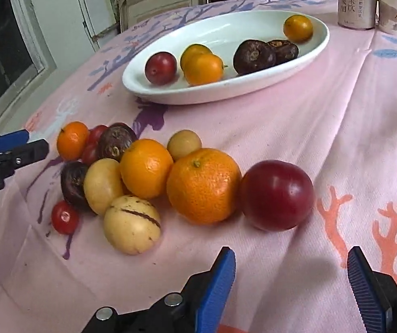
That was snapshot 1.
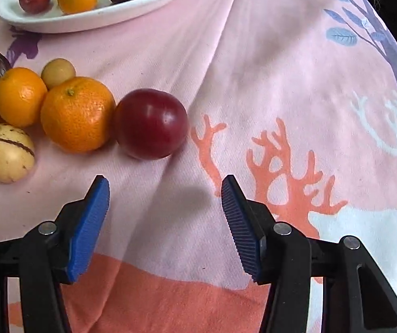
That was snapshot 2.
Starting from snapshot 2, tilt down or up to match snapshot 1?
up
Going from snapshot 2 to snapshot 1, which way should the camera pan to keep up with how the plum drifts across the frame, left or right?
right
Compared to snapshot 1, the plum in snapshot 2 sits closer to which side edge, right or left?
left
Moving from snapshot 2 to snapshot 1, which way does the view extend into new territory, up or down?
up
